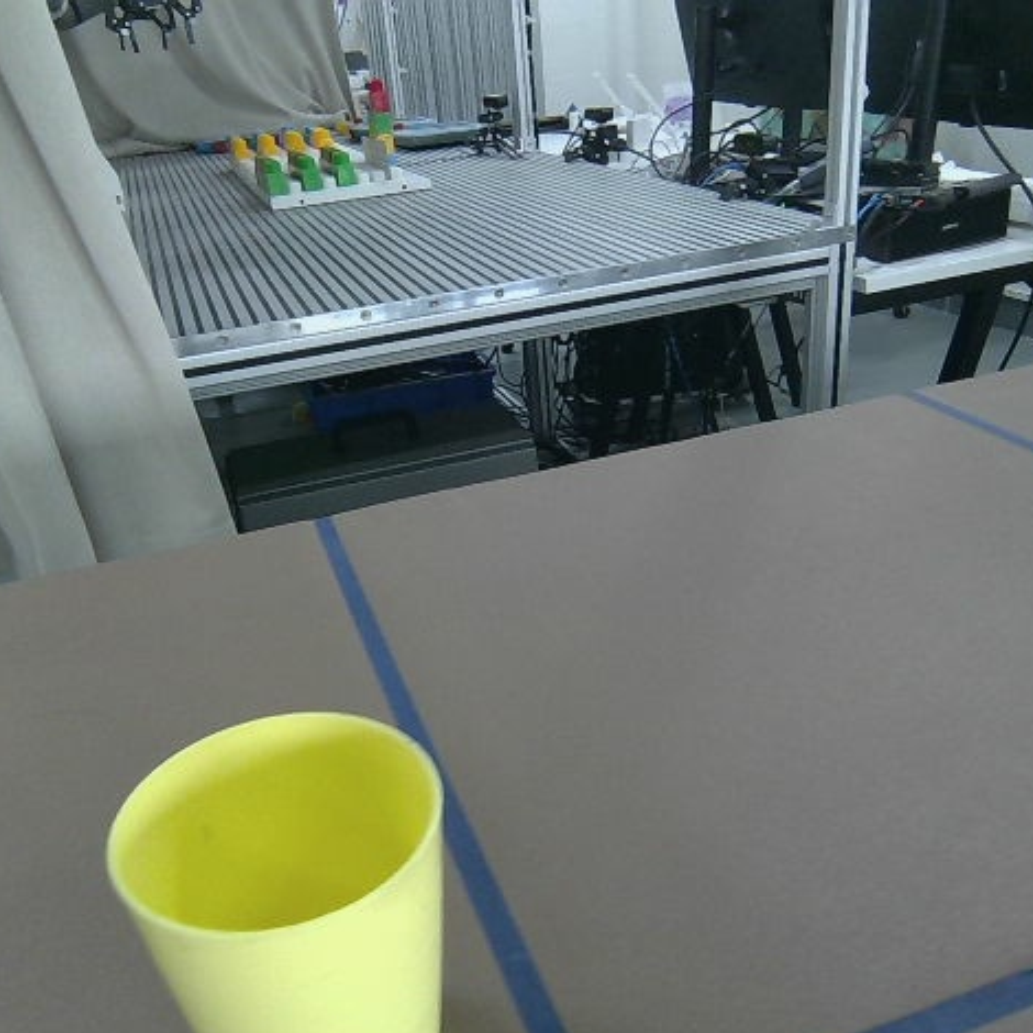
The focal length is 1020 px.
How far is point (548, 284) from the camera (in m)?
1.211
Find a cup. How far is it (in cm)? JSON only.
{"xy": [275, 851], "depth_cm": 28.4}
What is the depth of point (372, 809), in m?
0.275
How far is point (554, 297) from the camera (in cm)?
120.9
